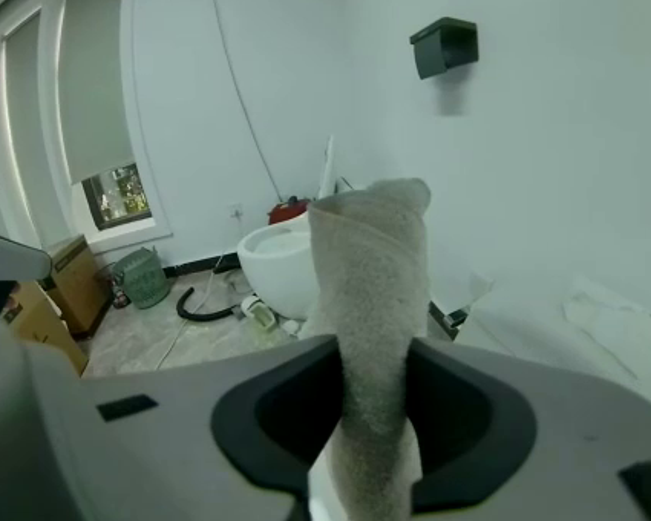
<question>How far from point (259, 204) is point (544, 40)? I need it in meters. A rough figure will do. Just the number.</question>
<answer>1.73</answer>
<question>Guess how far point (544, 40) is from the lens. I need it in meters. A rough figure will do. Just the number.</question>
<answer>0.18</answer>
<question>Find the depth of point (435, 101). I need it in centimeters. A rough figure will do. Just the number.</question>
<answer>57</answer>
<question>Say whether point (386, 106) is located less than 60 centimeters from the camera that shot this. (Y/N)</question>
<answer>N</answer>
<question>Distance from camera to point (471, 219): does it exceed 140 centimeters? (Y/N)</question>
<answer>N</answer>
